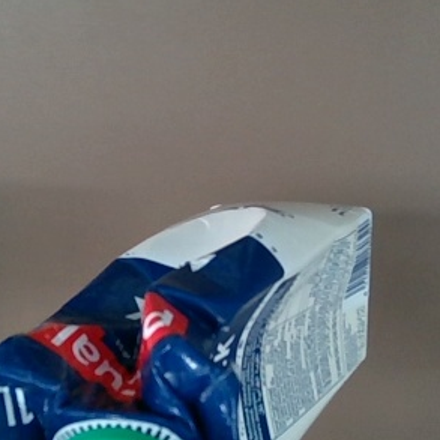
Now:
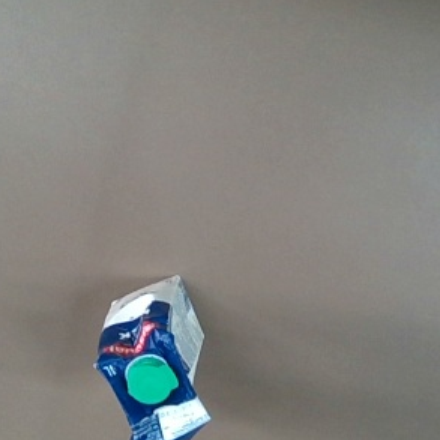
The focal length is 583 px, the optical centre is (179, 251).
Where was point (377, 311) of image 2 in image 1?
out of view
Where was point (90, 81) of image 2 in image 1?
[349, 51]
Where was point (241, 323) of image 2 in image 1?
out of view
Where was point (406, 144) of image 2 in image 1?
out of view
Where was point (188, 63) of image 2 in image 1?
out of view
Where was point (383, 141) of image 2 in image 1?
out of view
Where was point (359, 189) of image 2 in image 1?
out of view
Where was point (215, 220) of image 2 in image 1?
out of view
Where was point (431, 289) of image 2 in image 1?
out of view
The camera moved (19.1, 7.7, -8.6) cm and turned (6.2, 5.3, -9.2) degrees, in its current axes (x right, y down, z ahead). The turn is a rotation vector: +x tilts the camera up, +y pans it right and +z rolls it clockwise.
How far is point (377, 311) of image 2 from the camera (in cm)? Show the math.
Match in image 1: out of view, so can't triangulate
Depth by eye ≈ 58.4 cm
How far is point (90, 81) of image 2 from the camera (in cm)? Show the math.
Match in image 1: (349, 51)
Lens distortion: small
Corrected for the turn = (349, 51) rotated by (-6.2, -5.3, 9.2) degrees = (311, 147)
Shift in x = 311 − 90 = 221 px
Pixels from centre = 311 − 179 = 132 px
Depth = (focal length × move right − pixels from centre × move ahead) ÷ shift = (583 × 19.1 − 132 × (-8.6)) ÷ 221 = (11135.3 − (-1135.2)) ÷ 221 = 12270.5 ÷ 221 = 55.5 cm
